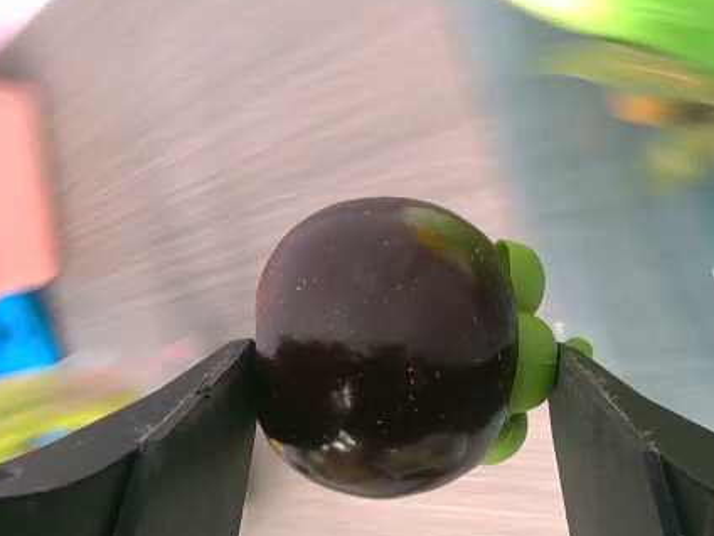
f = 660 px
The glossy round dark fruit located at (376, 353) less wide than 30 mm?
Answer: No
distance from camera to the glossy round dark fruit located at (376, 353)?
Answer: About 115 mm
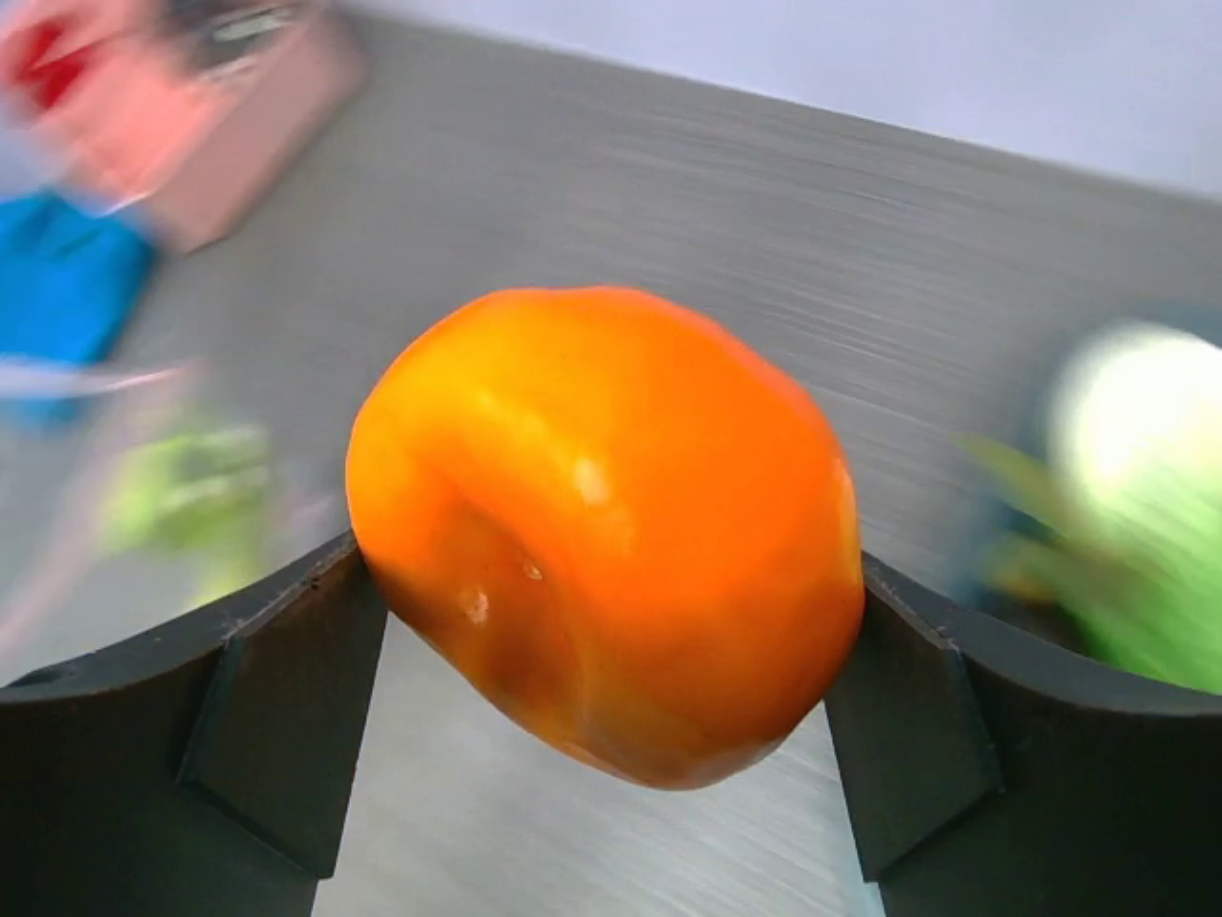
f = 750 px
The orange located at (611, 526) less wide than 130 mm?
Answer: Yes
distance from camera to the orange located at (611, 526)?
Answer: About 89 mm
